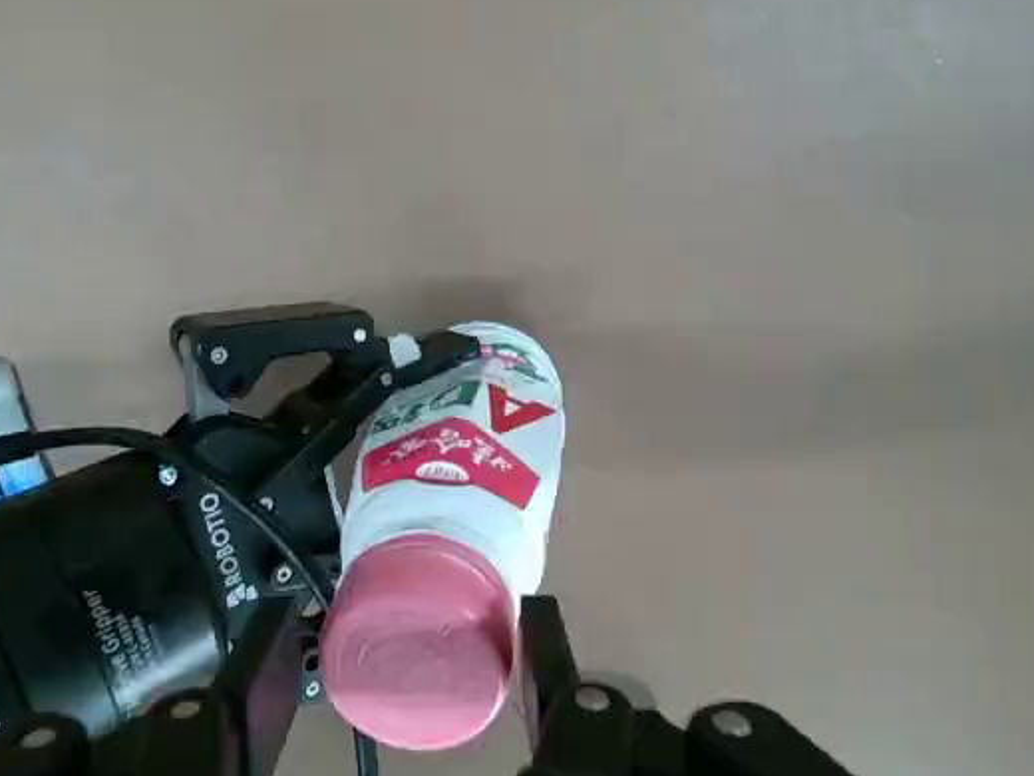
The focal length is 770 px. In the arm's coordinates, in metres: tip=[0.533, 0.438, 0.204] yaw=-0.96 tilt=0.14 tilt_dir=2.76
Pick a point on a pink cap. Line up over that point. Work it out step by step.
Pink cap: at (412, 643)
Spot straight below the gripper: (414, 625)
Error right in the picture ≈ 0.001 m
Error up in the picture ≈ -0.001 m
Picture right, in the arm's axes = (cos(yaw), sin(yaw)) = (cos(-0.96), sin(-0.96)) = (0.574, -0.819)
Picture up, in the arm's axes = (-sin(yaw), cos(yaw)) = (0.819, 0.574)
Move = error right × picture right + error up × picture up = 0.001 × (0.574, -0.819) + (-0.001) × (0.819, 0.574) = (0.000, -0.001) m
New position = tip + move = (0.533, 0.438) + (0.000, -0.001) = (0.533, 0.437) m
Length of the move = √(0.000² + (-0.001)²) = 0.001 m
Already lined up (within 0.02 m)? 0.001 < 0.02, so yes
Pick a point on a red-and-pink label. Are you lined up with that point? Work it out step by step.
Red-and-pink label: at (466, 438)
Spot straight below the gripper: (414, 625)
Error right in the picture ≈ 0.005 m
Error up in the picture ≈ 0.022 m
Picture right, in the arm's axes = (cos(yaw), sin(yaw)) = (cos(-0.96), sin(-0.96)) = (0.574, -0.819)
Picture up, in the arm's axes = (-sin(yaw), cos(yaw)) = (0.819, 0.574)
Move = error right × picture right + error up × picture up = 0.005 × (0.574, -0.819) + 0.022 × (0.819, 0.574) = (0.021, 0.009) m
New position = tip + move = (0.533, 0.438) + (0.021, 0.009) = (0.554, 0.447) m
Length of the move = √(0.021² + 0.009²) = 0.023 m
Lined up (within 0.02 m)? 0.023 ≥ 0.02, so no
